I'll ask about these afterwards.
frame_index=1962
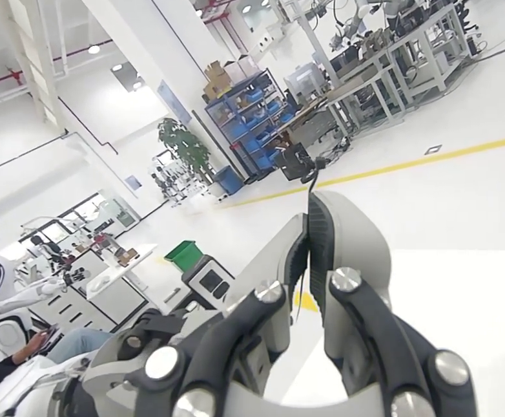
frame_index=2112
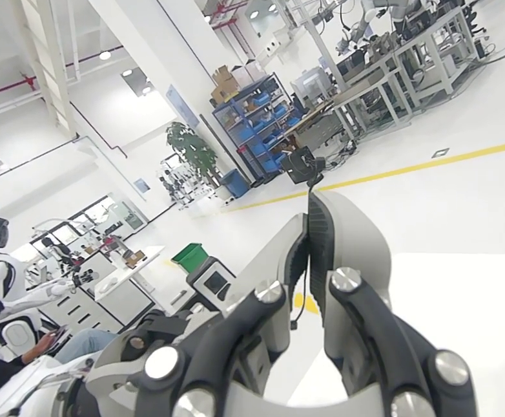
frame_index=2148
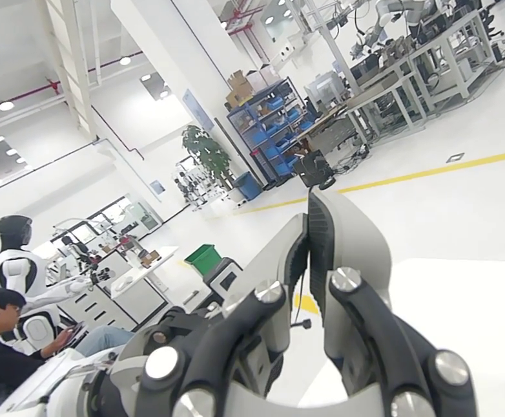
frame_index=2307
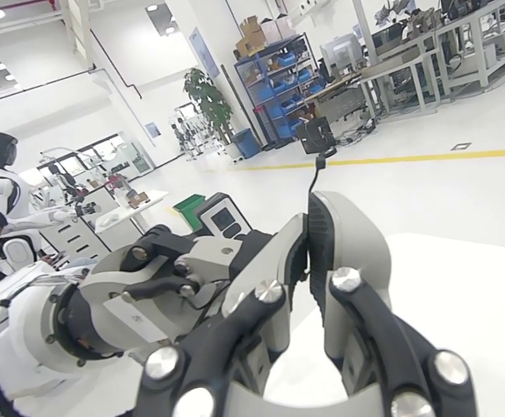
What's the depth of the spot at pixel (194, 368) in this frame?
0.07 meters

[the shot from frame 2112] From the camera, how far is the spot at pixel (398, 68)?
3.22 meters

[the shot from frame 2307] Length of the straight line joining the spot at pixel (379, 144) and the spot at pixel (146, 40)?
5.37 meters

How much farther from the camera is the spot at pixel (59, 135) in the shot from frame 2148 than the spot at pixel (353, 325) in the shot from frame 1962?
6.68 meters

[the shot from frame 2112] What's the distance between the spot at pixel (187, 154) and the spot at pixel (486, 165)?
4.61 meters

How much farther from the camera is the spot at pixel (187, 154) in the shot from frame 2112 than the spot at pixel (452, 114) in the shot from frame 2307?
2.71 meters

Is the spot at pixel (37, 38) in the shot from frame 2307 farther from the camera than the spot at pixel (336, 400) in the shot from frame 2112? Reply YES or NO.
YES

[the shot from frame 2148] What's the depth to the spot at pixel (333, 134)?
4.04 meters

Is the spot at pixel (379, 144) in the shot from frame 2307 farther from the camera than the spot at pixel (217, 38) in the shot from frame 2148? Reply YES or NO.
NO

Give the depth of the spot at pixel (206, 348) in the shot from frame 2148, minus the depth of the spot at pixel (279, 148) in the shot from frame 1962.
-4.11 meters

